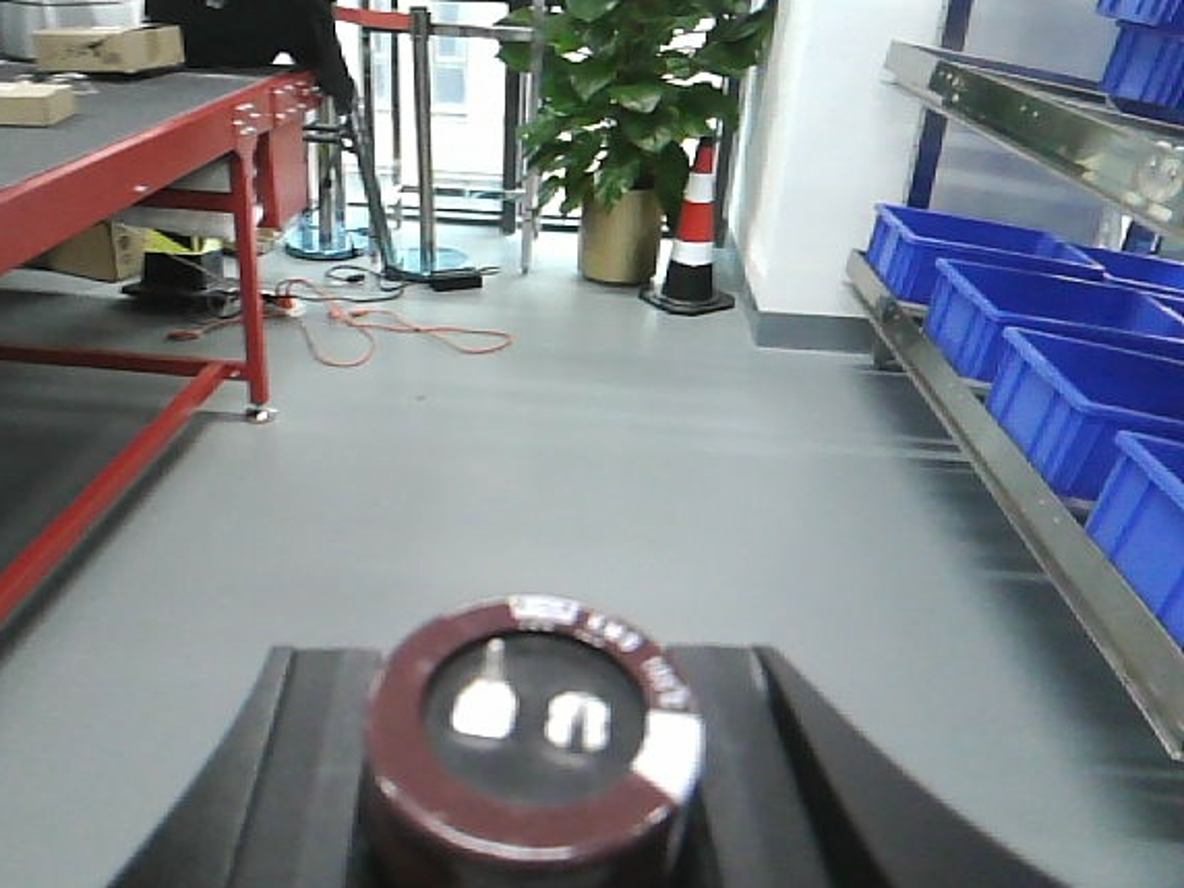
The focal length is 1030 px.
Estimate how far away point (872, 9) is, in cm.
249.1
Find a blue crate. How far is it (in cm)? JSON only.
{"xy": [1067, 394], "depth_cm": 156.7}
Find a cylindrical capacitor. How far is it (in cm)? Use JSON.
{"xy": [533, 729], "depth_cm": 9.0}
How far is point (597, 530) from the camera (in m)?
2.085
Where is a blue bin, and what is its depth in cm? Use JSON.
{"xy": [1135, 522], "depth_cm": 138.6}
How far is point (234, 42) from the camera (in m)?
2.470
